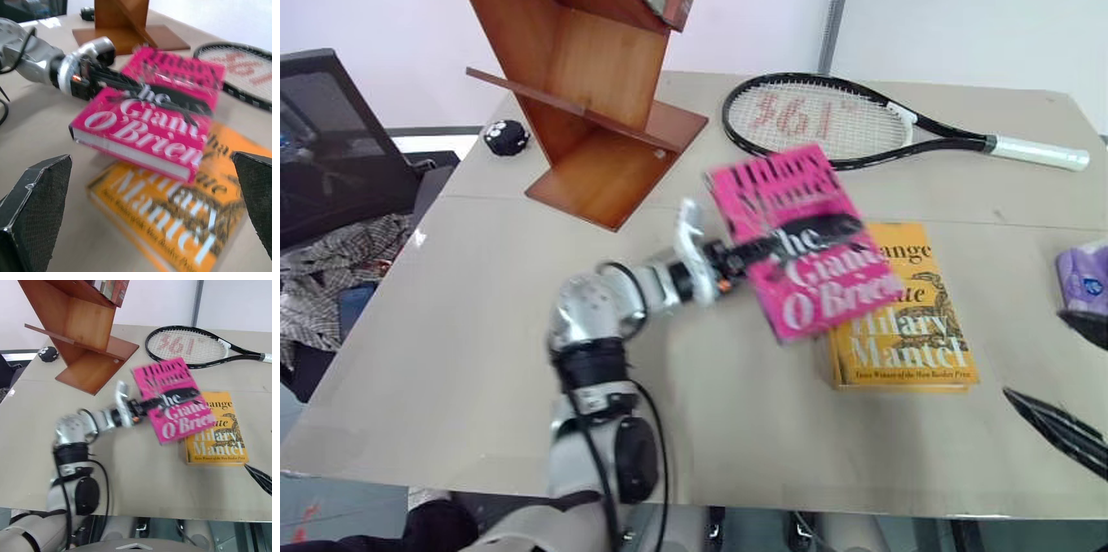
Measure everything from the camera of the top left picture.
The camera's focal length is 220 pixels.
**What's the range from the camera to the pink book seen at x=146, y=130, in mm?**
246 mm

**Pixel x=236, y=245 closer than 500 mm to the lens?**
Yes

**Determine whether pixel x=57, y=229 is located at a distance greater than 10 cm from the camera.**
No

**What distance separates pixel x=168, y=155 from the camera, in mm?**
224 mm

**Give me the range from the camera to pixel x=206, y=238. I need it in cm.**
21.9 cm

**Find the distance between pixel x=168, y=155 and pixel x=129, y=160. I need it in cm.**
4.3 cm

